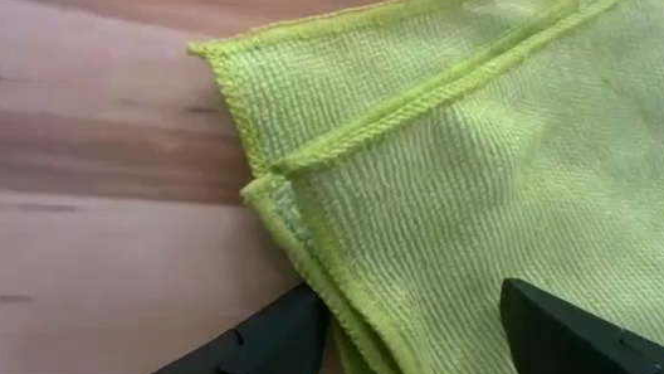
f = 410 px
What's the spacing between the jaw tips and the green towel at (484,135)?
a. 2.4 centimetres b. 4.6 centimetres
b
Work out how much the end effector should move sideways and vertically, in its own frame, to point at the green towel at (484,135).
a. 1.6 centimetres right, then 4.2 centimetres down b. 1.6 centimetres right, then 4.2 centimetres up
b
